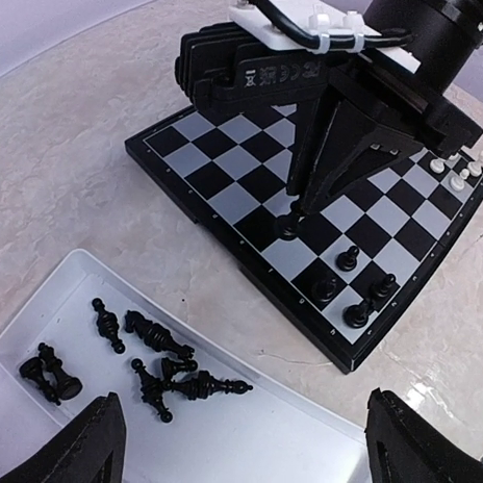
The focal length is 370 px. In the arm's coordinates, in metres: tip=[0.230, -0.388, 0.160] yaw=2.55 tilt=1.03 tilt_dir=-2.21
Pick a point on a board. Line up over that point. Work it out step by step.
Board: pixel (221, 166)
Going straight down, the gripper lands at: (227, 433)
Gap right in the image ≈ -0.005 m
Gap up in the image ≈ 0.214 m
Image right, in the arm's axes = (cos(yaw), sin(yaw)) = (cos(2.55), sin(2.55)) = (-0.830, 0.558)
Image up, in the arm's axes = (-sin(yaw), cos(yaw)) = (-0.558, -0.830)
Move = gap right * image right + gap up * image up = -0.005 * (-0.830, 0.558) + 0.214 * (-0.558, -0.830) = (-0.115, -0.180) m
Goal = tip + move = (0.230, -0.388) + (-0.115, -0.180) = (0.115, -0.568) m
Distance to move = sqrt((-0.115)^2 + (-0.180)^2) = 0.214 m
Lined up already (within 0.02 m)? 0.214 >= 0.02, so no
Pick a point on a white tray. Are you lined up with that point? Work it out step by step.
White tray: pixel (270, 435)
Going straight down, the gripper lands at: (227, 433)
Gap right in the image ≈ 0.028 m
Gap up in the image ≈ -0.003 m
Image right, in the arm's axes = (cos(yaw), sin(yaw)) = (cos(2.55), sin(2.55)) = (-0.830, 0.558)
Image up, in the arm's axes = (-sin(yaw), cos(yaw)) = (-0.558, -0.830)
Move = gap right * image right + gap up * image up = 0.028 * (-0.830, 0.558) + (-0.003) * (-0.558, -0.830) = (-0.022, 0.018) m
Goal = tip + move = (0.230, -0.388) + (-0.022, 0.018) = (0.208, -0.370) m
Distance to move = sqrt((-0.022)^2 + 0.018^2) = 0.028 m
Lined up (within 0.02 m)? 0.028 >= 0.02, so no
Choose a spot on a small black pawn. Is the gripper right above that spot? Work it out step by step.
Small black pawn: pixel (68, 386)
Going straight down, the gripper lands at: (227, 433)
Gap right in the image ≈ -0.109 m
Gap up in the image ≈ 0.023 m
Image right, in the arm's axes = (cos(yaw), sin(yaw)) = (cos(2.55), sin(2.55)) = (-0.830, 0.558)
Image up, in the arm's axes = (-sin(yaw), cos(yaw)) = (-0.558, -0.830)
Move = gap right * image right + gap up * image up = -0.109 * (-0.830, 0.558) + 0.023 * (-0.558, -0.830) = (0.078, -0.080) m
Goal = tip + move = (0.230, -0.388) + (0.078, -0.080) = (0.308, -0.468) m
Distance to move = sqrt(0.078^2 + (-0.080)^2) = 0.112 m
Lined up (within 0.02 m)? 0.112 >= 0.02, so no
